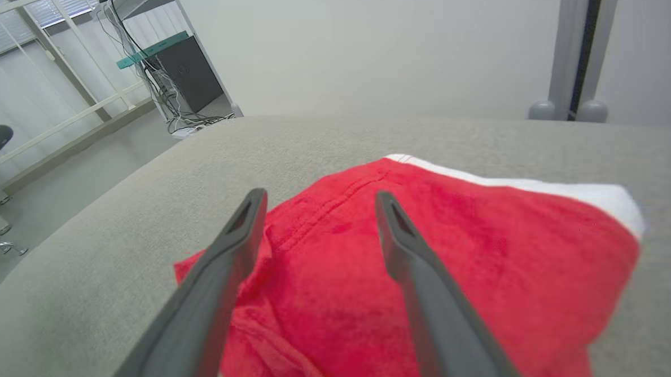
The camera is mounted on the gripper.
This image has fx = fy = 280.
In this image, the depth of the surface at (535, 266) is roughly 10.4 centimeters.
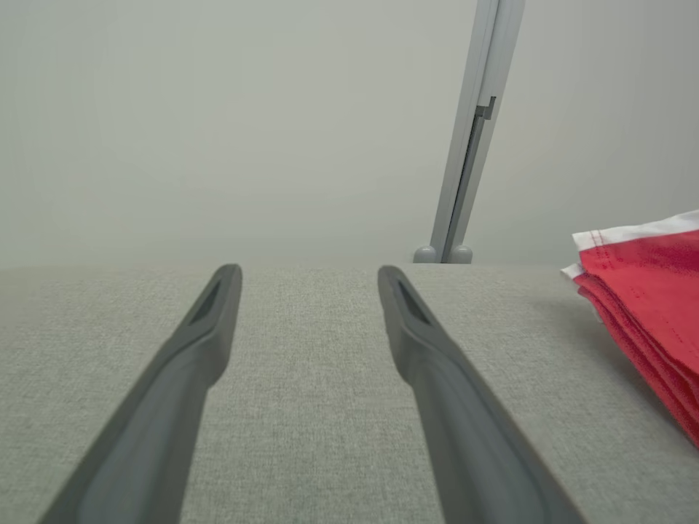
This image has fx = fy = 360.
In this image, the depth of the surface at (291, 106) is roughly 54.2 centimeters.
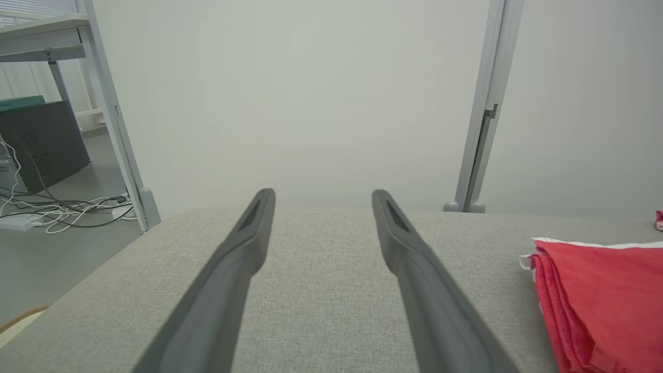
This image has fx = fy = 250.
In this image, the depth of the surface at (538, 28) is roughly 53.4 centimeters.
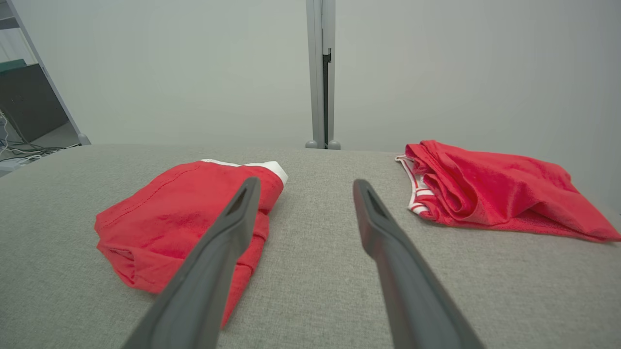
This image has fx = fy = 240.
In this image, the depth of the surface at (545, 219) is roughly 24.9 centimeters.
